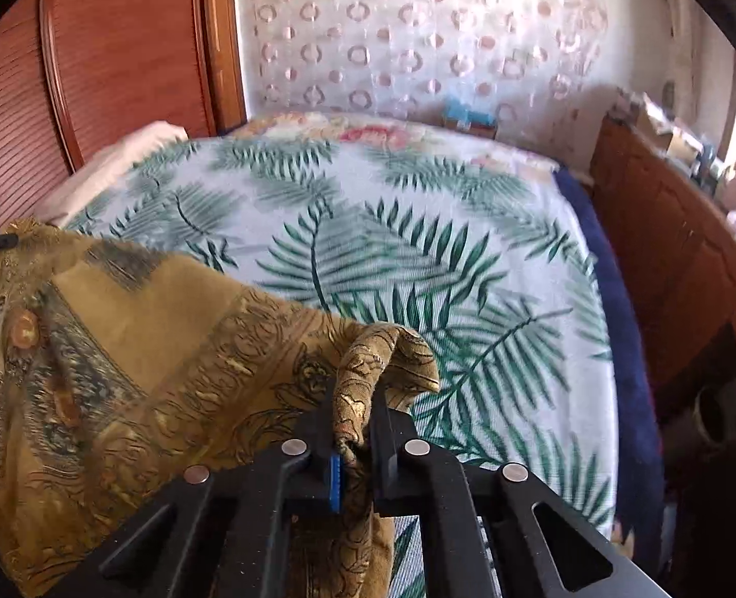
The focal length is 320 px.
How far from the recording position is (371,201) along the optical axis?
0.21m

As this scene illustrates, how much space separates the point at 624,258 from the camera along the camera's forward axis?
3.718ft

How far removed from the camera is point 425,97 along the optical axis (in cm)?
165.6

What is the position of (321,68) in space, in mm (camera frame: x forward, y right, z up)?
(1654, -287, 1501)

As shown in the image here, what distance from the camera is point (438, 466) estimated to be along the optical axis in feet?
0.21

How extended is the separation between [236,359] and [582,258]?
0.702ft

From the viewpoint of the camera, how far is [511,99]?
147.6 cm

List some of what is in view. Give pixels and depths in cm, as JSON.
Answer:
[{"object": "palm-print bed", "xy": [408, 243], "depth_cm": 18.0}, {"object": "paisley-patterned ochre cloth", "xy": [150, 346], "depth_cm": 12.1}]

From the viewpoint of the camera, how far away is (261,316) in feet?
0.43

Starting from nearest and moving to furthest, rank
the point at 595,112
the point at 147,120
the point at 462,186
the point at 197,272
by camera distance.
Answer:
the point at 197,272 → the point at 462,186 → the point at 147,120 → the point at 595,112

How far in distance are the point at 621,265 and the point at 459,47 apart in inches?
58.24

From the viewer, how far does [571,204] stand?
2.711ft

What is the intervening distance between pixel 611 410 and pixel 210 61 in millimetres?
1575

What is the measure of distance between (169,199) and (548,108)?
202.2 centimetres

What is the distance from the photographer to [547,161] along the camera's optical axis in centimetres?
110.3

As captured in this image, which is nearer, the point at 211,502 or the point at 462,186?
the point at 211,502

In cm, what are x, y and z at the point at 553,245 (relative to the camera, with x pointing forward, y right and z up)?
(18.6, 12.5, 3.7)

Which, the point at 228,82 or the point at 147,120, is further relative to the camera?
the point at 228,82
